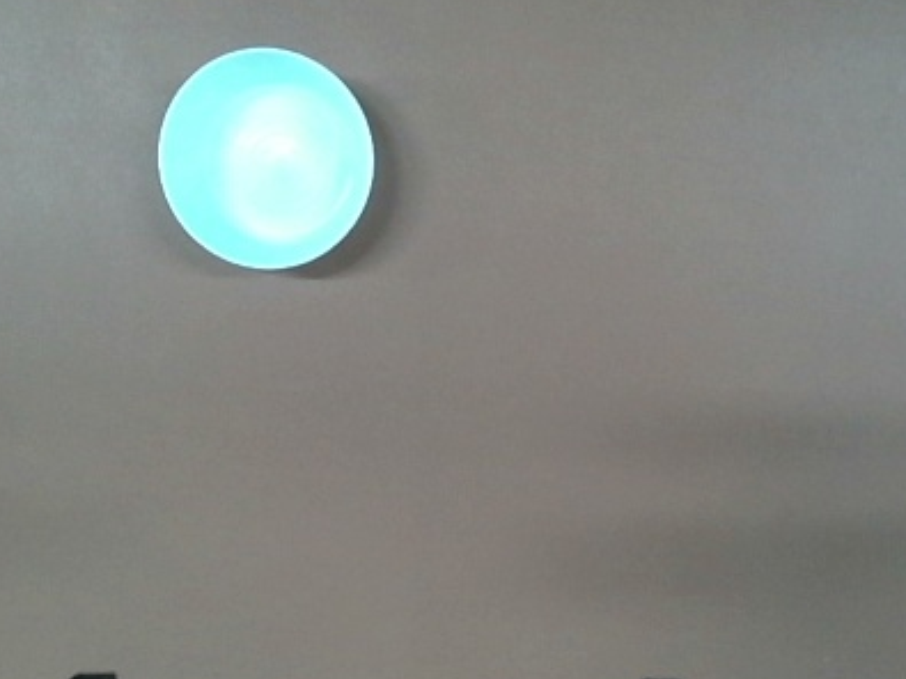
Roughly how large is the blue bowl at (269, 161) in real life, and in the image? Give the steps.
True span ≈ 12.3 cm
Edge pixels: (266, 49), (266, 269)
Span in pixels = 269 − 49 = 220 px
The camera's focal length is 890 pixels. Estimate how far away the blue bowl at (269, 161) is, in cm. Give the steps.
Distance from the camera = focal length × true span / span in pixels = 890 × 12.3 / 220 = 49.8 cm
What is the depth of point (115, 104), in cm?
53.0
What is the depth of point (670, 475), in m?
0.560
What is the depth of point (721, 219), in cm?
53.6
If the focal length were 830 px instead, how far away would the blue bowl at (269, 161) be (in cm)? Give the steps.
Distance from the camera = focal length × true span / span in pixels = 830 × 12.3 / 220 = 46.4 cm
